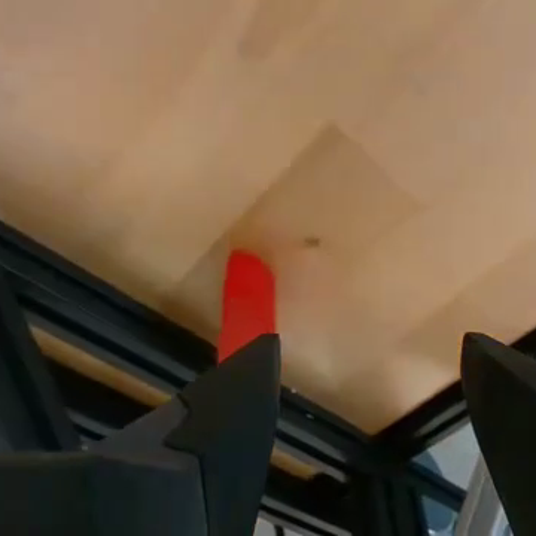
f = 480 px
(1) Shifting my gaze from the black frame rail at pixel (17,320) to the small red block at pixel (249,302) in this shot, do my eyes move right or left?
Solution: right
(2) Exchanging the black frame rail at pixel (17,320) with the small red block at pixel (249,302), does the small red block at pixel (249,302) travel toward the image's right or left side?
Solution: left
